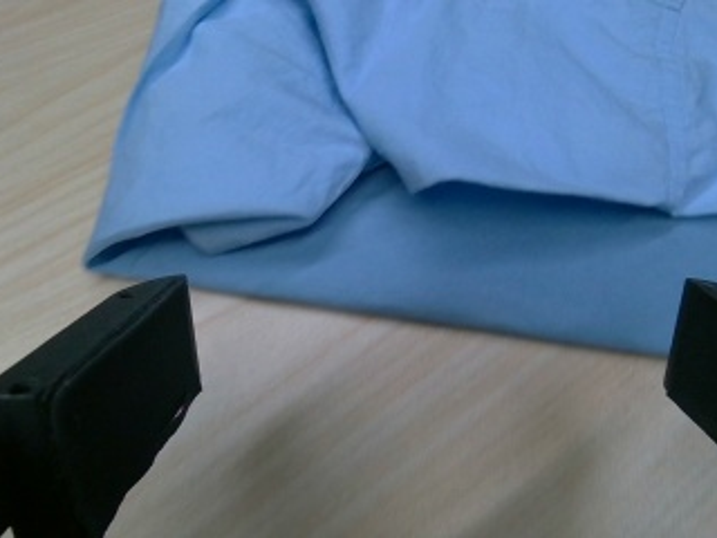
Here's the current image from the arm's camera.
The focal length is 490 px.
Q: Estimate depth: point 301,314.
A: 12.6 cm
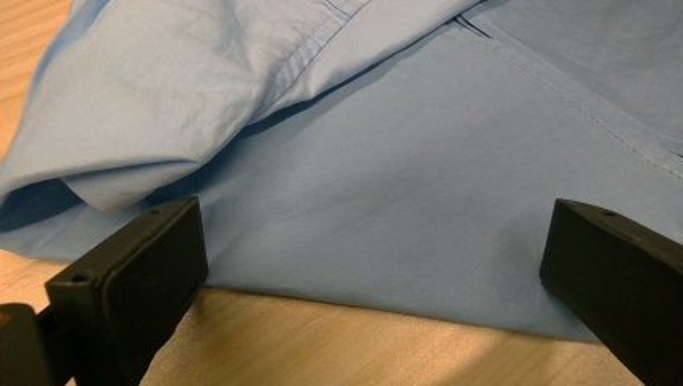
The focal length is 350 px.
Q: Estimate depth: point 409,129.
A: 13.2 cm
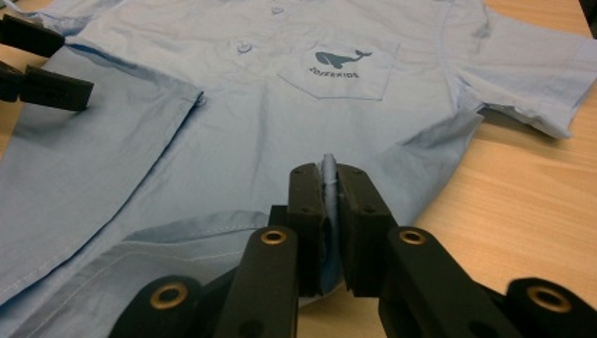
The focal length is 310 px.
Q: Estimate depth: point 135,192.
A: 18.6 cm
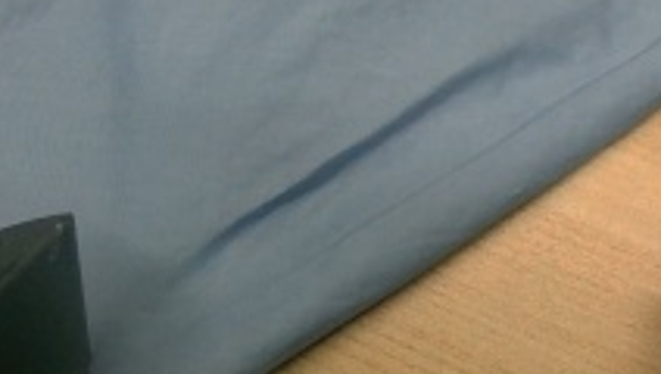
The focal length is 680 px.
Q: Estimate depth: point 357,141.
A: 11.2 cm
